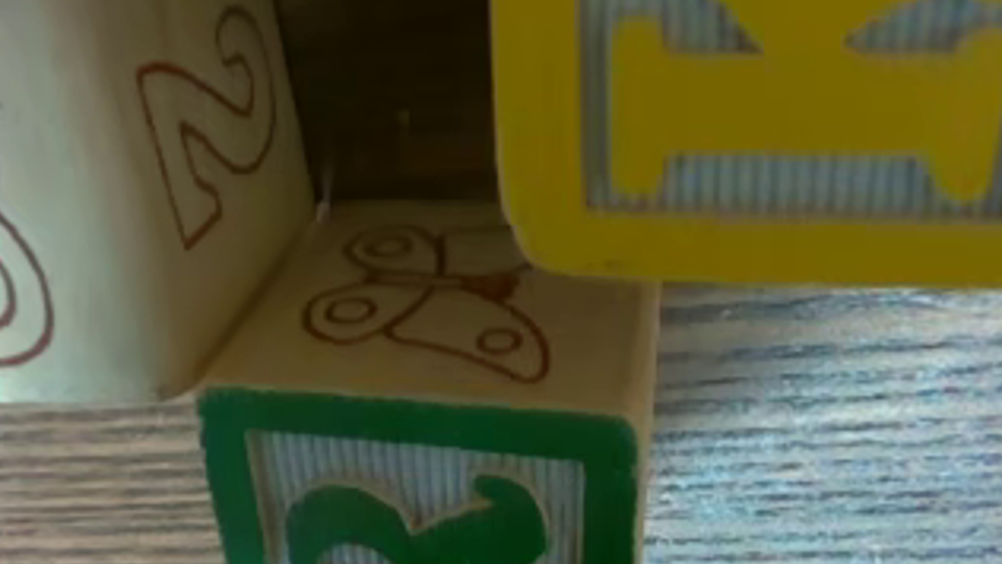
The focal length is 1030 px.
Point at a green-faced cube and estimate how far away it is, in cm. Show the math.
Pixel: (429, 381)
Endpoints: (204, 435), (646, 472)
Size in pixels = √((646 − 204)² + (472 − 435)²) = 444 px
Real size ≈ 3.0 cm
Distance from the camera = focal length × real size ÷ size in pixels = 1030 × 3.0 ÷ 444 = 7.0 cm
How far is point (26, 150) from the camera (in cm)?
6.1
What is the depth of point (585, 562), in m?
0.070
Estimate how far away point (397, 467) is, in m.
0.068
